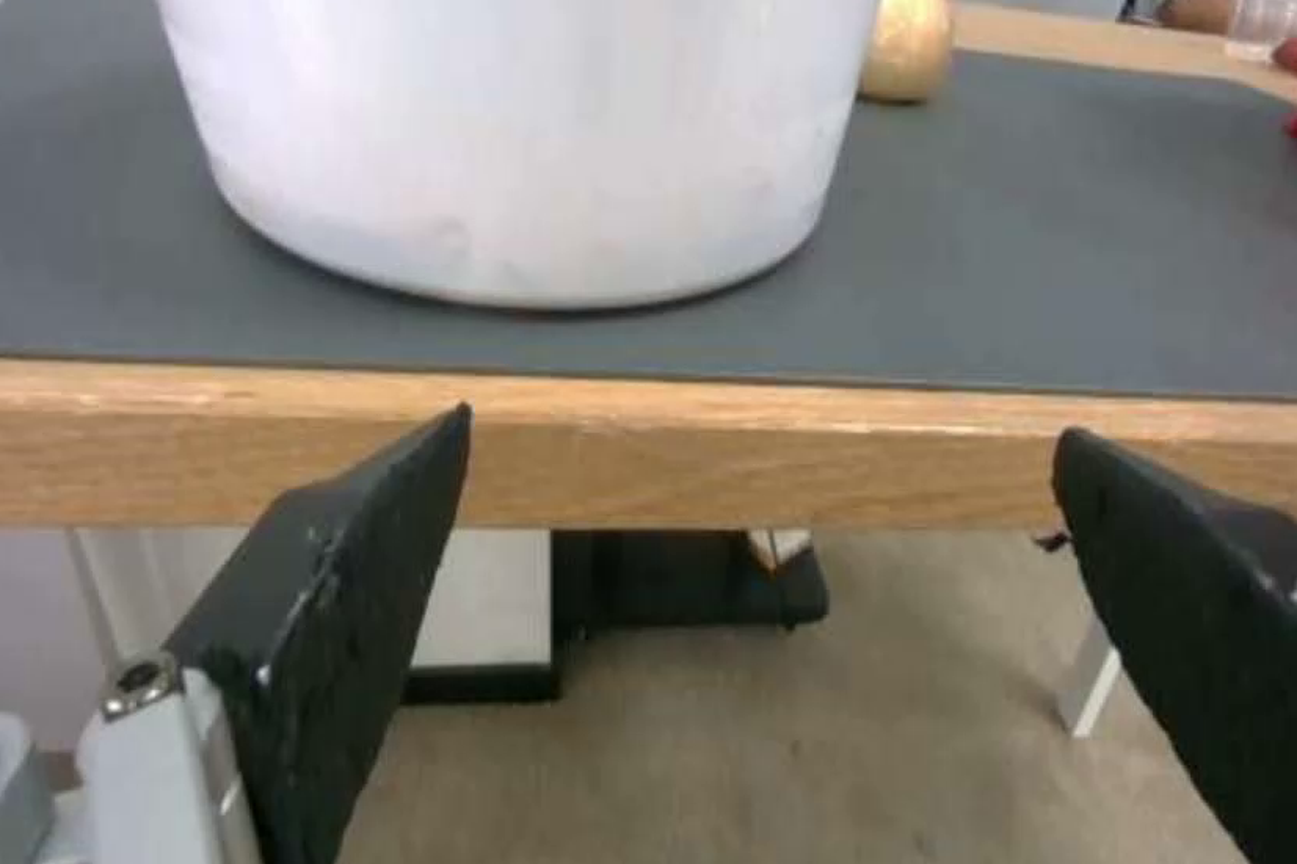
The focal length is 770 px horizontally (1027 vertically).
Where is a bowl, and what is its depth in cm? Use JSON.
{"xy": [530, 93], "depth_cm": 17.3}
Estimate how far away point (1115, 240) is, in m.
0.285
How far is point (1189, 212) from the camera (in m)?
0.322
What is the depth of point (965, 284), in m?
0.239
